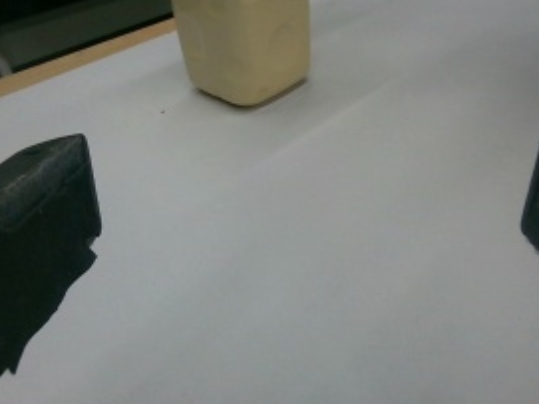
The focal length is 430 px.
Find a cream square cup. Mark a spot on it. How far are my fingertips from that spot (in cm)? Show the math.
Where the fingertips would meet: pixel (299, 146), depth ≈ 10.8 cm
Cream square cup: pixel (241, 14), depth ≈ 28.1 cm
Forward = object depth - fingertip depth = 28.1 - 10.8 = 17.3 cm
Right of the fingertips ≈ -3.0 cm
Down from the fingertips ≈ -9.3 cm
Straight-line distance = sqrt(forward^2 + right^2 + down^2) = sqrt(17.3^2 + (-3.0)^2 + (-9.3)^2) = 19.9 cm
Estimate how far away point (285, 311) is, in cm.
18.9
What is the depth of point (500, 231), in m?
0.218
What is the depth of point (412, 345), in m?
0.172
